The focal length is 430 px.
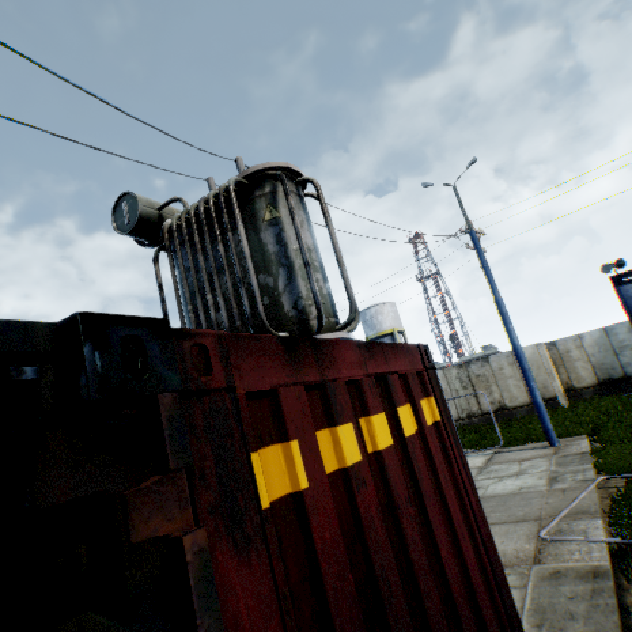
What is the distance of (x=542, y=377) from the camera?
2324cm

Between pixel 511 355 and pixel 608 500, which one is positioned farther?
pixel 511 355

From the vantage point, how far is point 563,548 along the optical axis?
22.1ft

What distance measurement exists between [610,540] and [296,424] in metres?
7.16

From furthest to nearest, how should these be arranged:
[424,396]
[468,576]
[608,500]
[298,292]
[608,500] → [298,292] → [424,396] → [468,576]

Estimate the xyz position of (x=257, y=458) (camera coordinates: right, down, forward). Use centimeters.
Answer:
(-18, 44, 132)

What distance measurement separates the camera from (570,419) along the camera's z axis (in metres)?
18.6

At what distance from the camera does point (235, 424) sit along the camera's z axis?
1.26 meters

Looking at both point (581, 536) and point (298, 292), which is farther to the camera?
point (581, 536)

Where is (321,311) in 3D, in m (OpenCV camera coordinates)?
(0.05, -0.06, 5.83)

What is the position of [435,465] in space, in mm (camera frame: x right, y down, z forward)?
(705, 893, 2665)

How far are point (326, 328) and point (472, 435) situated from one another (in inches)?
676

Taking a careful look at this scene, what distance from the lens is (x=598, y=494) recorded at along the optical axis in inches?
371

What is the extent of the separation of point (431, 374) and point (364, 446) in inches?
52.8

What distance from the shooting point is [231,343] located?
4.59ft

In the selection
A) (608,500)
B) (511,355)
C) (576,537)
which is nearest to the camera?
(576,537)

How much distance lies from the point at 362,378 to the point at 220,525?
1.21m

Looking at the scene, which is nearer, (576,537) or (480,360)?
(576,537)

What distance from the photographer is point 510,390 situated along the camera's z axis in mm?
23904

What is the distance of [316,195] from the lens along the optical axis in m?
7.34

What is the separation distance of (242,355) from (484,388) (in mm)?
25205

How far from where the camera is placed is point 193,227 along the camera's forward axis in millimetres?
6433

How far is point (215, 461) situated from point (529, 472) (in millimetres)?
12816
